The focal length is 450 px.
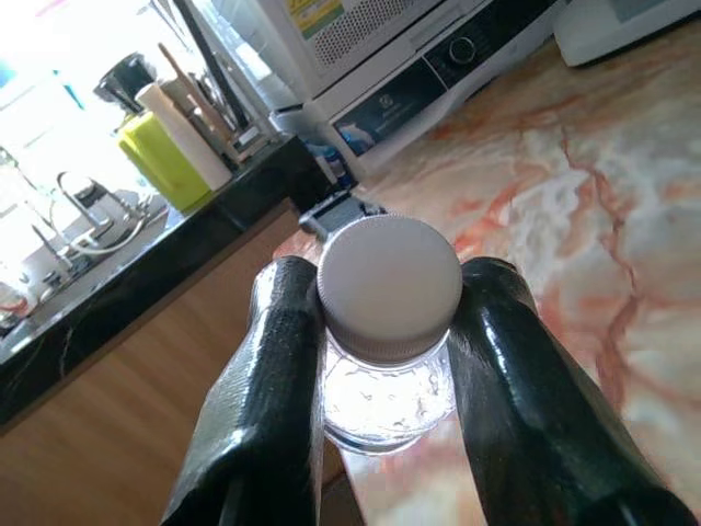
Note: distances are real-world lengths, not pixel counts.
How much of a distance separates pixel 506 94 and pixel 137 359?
892 mm

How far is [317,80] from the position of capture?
821mm

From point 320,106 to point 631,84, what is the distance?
51.8 cm

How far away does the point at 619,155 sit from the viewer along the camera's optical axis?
15.86 inches

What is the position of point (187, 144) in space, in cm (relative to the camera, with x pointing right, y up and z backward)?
(-34.0, 23.8, -90.9)

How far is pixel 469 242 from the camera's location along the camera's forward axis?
0.430 meters

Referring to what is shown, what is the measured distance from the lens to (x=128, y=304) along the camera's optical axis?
36.01 inches

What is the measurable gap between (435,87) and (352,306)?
0.860 meters

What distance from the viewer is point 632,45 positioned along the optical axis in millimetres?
572

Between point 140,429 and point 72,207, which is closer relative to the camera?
point 140,429

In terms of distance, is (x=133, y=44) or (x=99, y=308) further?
(x=133, y=44)

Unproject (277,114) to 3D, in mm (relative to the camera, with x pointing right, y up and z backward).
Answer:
(-203, 389, -1186)

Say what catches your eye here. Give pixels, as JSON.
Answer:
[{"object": "small clear jar", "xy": [386, 378]}]

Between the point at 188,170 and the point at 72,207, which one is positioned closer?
the point at 188,170

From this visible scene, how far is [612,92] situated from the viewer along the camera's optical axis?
0.504 m

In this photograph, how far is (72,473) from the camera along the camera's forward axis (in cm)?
99.5

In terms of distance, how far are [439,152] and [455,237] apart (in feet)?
0.827

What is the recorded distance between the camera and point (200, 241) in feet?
3.036
